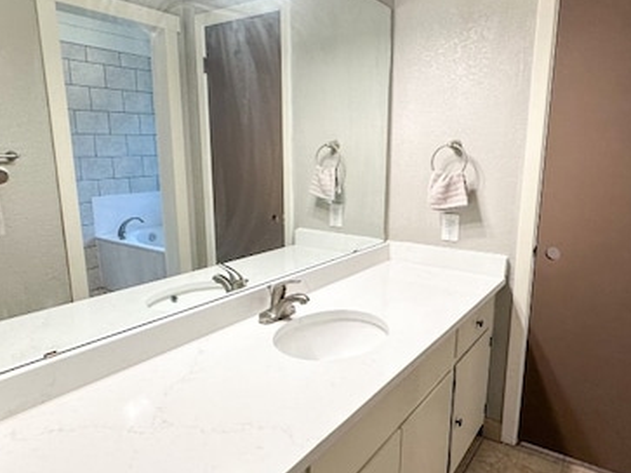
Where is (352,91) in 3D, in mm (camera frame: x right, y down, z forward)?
(158, -606, 1906)

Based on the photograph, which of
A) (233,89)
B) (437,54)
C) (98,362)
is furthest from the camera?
(437,54)

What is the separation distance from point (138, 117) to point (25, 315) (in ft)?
1.68

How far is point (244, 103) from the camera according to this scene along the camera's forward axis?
150cm

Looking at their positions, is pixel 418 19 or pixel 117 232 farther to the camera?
pixel 418 19

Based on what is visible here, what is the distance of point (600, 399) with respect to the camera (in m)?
1.71

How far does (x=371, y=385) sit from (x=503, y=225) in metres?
1.11

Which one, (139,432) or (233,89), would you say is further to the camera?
(233,89)

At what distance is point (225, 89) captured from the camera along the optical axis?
141 cm

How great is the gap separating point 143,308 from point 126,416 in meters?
0.32

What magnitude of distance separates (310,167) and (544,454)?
155 cm

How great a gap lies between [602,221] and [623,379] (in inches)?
23.8

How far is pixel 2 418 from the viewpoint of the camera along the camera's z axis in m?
0.90

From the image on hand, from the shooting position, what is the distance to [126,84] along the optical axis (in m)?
1.10

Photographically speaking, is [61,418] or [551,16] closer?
[61,418]

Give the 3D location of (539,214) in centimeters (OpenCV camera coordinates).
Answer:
(87, -8, 172)

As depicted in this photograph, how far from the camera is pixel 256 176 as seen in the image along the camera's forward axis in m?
1.57

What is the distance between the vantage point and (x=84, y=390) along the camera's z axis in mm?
1009

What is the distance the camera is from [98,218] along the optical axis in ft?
3.56

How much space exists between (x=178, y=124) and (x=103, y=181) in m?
0.26

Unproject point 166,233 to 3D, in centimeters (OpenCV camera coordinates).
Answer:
(-39, -1, 123)

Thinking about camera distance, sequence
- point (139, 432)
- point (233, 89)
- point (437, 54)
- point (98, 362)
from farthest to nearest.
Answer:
point (437, 54), point (233, 89), point (98, 362), point (139, 432)

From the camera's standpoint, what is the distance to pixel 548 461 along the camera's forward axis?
6.05 feet
